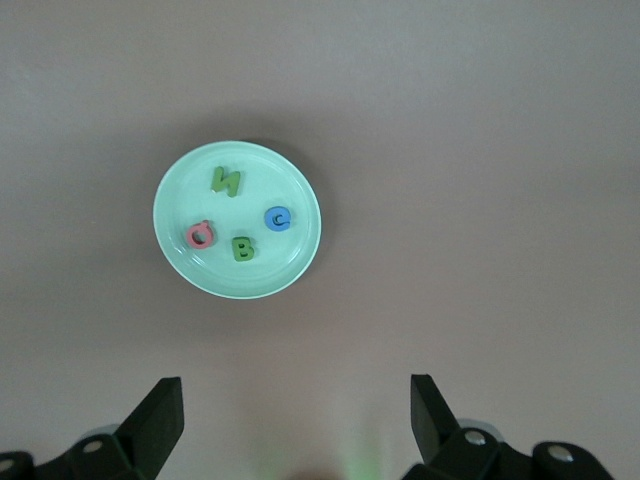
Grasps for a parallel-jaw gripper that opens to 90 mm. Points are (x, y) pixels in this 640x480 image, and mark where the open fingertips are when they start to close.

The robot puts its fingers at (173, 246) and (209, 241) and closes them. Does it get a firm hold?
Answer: No

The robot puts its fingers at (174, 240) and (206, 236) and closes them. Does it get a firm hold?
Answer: No

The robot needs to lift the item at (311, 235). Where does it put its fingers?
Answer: [[157, 246], [225, 240]]

